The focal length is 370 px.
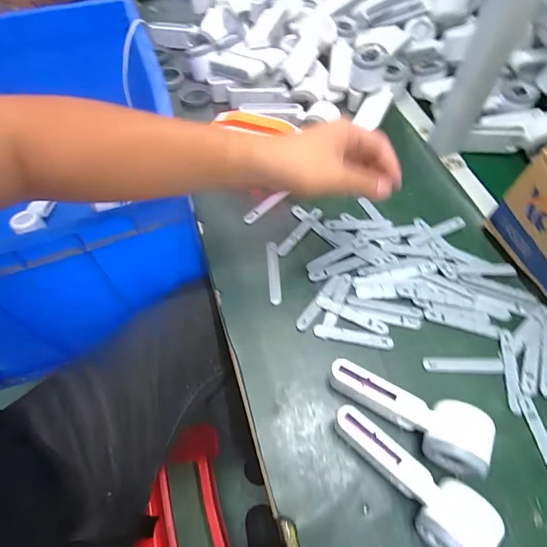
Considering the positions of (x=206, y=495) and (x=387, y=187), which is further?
(x=206, y=495)

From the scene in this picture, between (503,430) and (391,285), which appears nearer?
(503,430)

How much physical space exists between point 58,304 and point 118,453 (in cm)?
22.1

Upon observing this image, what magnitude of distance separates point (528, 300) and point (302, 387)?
310 millimetres

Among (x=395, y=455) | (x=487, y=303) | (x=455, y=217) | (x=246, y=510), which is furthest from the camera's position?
(x=246, y=510)

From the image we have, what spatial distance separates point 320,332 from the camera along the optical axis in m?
0.463

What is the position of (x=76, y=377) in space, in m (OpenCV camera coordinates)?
(-0.261, 0.137, 0.494)

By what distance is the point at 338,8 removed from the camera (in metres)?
0.723

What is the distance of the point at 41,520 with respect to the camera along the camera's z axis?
329 mm

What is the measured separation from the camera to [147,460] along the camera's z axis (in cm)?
44.2

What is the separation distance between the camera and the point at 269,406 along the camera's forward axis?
0.426 metres

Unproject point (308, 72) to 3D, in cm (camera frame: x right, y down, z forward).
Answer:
(6.2, -35.7, 66.4)

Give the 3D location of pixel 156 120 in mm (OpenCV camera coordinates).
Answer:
(-108, -141, 345)

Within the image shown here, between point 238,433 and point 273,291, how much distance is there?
2.506 feet

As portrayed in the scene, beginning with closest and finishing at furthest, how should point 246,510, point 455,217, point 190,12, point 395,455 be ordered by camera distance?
point 395,455, point 455,217, point 190,12, point 246,510

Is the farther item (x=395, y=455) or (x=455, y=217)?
(x=455, y=217)

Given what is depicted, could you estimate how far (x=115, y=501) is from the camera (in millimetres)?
416

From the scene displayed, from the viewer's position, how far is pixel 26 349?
597 millimetres

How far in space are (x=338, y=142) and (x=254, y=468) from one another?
3.146 ft

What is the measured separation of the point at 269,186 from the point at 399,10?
0.564 metres

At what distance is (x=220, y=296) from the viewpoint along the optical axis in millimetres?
493

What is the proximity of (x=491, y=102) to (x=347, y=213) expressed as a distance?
352 mm

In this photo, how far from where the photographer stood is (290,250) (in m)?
0.523
